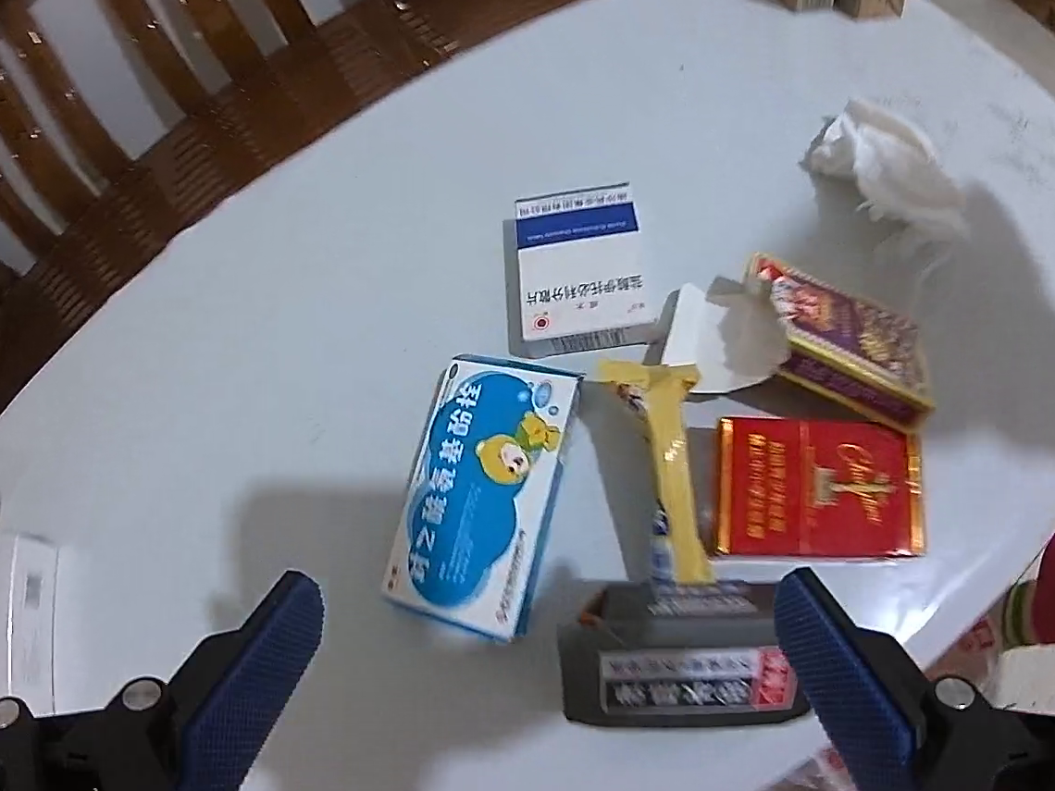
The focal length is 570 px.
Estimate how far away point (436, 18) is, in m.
0.79
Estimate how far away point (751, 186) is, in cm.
28.2
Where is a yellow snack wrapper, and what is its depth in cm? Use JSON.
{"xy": [668, 469], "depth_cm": 19.9}
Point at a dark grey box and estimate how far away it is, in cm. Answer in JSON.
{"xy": [677, 673], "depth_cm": 17.7}
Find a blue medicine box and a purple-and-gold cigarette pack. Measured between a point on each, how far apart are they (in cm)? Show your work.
Blue medicine box: pixel (478, 497), depth ≈ 22.8 cm
Purple-and-gold cigarette pack: pixel (853, 339), depth ≈ 20.0 cm
Offset across the image ≈ 16.2 cm
Depth offset = 22.8 − 20.0 = 2.8 cm
Total distance = √(offset across the image² + depth offset²) = √(16.2² + 2.8²) = 16.4 cm
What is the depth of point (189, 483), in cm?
28.3
